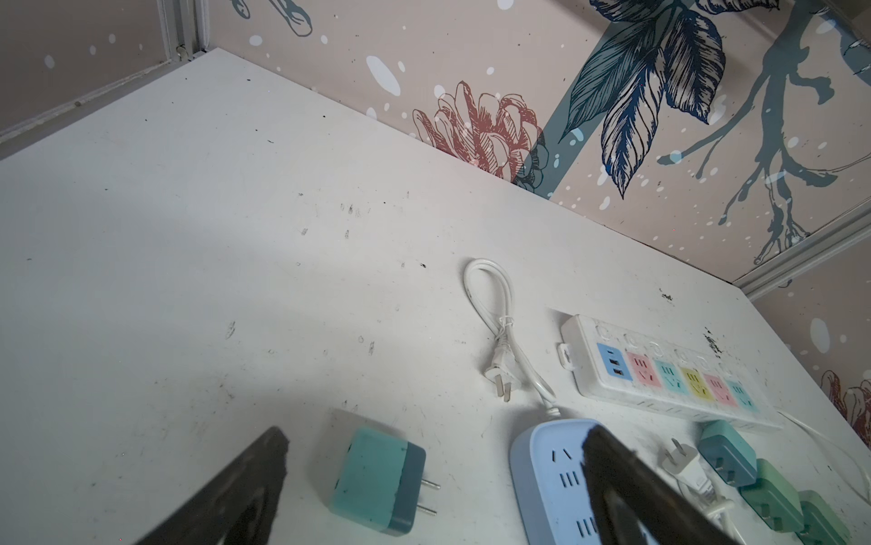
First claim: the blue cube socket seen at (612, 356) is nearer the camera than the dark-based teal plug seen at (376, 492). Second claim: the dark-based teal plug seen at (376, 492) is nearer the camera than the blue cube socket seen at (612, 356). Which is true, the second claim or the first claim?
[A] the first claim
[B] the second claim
B
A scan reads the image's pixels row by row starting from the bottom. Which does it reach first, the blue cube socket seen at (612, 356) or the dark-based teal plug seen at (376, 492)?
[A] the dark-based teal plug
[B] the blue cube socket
A
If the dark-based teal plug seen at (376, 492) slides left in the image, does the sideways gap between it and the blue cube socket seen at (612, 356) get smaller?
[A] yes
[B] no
B
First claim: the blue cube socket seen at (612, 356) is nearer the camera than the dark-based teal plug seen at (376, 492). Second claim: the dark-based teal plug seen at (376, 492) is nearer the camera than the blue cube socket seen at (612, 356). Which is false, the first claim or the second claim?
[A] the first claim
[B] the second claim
A
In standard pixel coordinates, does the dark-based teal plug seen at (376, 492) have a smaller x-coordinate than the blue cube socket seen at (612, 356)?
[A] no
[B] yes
B
